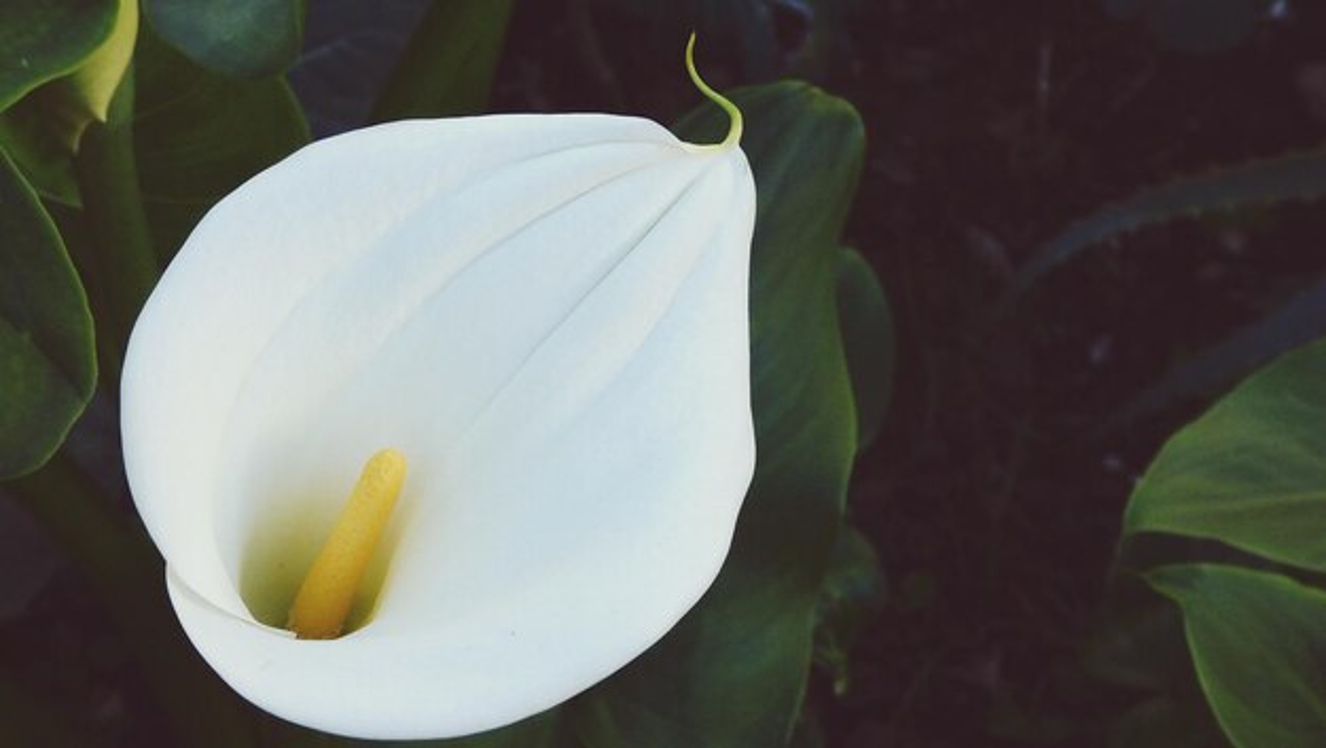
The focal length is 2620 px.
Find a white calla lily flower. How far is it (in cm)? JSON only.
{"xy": [467, 384], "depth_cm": 48.3}
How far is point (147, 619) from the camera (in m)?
0.57
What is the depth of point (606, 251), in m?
0.46
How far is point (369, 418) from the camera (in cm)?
49.6
